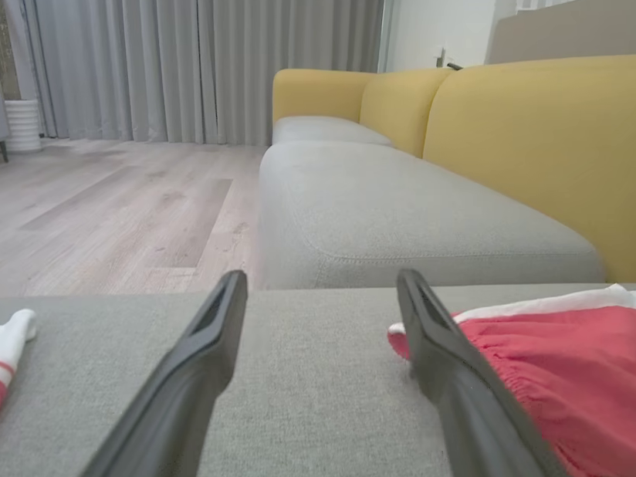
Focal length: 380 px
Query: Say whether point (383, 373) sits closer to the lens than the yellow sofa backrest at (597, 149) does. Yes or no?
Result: yes
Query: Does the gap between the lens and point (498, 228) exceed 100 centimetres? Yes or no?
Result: no
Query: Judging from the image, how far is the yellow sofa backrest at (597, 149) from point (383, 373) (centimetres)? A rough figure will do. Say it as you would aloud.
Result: seventy-five centimetres
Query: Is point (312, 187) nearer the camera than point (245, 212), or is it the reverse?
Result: point (312, 187)
